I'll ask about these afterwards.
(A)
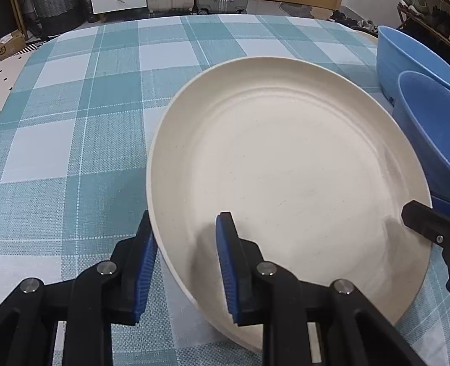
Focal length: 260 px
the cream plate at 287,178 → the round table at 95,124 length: 22.5 centimetres
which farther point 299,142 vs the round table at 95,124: the round table at 95,124
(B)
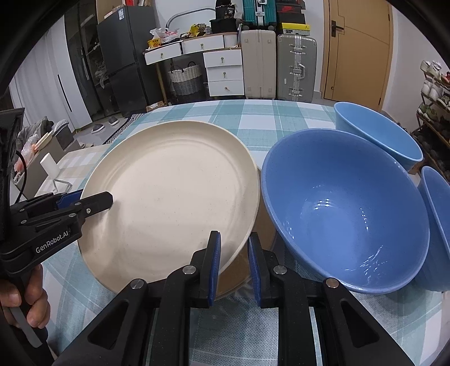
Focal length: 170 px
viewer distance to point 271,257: 9.0 centimetres
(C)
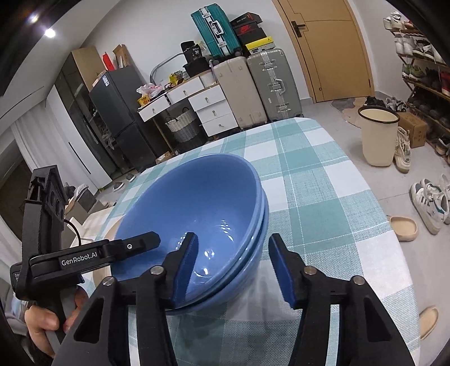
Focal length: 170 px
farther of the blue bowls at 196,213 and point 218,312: the blue bowls at 196,213
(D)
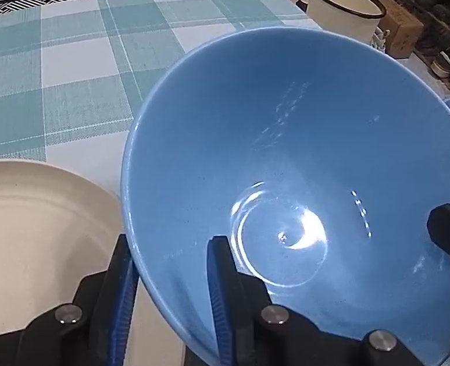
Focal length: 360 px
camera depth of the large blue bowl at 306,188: 22.0 centimetres
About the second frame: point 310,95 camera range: 153.2 centimetres
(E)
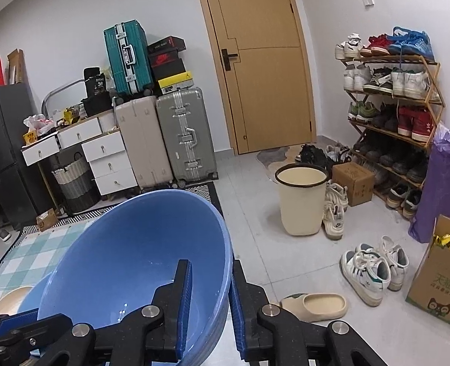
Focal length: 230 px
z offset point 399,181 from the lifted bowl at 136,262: 102.1 centimetres
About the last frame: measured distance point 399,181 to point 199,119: 164.9 centimetres
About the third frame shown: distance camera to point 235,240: 19.2 centimetres
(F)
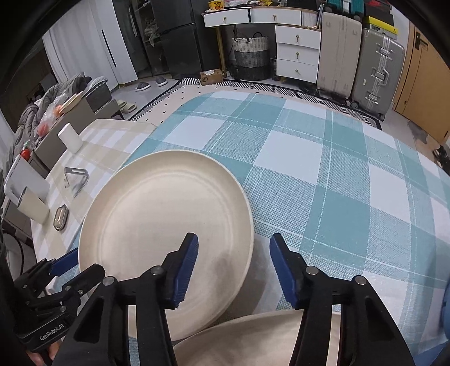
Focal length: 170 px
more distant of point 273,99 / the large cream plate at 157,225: point 273,99
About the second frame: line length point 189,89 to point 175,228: 216.0 centimetres
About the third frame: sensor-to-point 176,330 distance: 16.9 centimetres
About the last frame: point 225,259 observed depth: 14.0 centimetres
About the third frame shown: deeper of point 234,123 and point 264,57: point 234,123
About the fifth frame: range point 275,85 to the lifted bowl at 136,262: 264.3 centimetres
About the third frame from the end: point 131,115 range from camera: 34.8 centimetres
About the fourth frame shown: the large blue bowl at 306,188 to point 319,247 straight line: 3.7 centimetres
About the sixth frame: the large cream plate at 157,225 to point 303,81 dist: 186.3 centimetres
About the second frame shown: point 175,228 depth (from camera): 16.9 centimetres
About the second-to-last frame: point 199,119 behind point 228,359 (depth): 169.8 centimetres
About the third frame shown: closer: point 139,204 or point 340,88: point 139,204
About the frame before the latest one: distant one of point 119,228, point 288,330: point 119,228
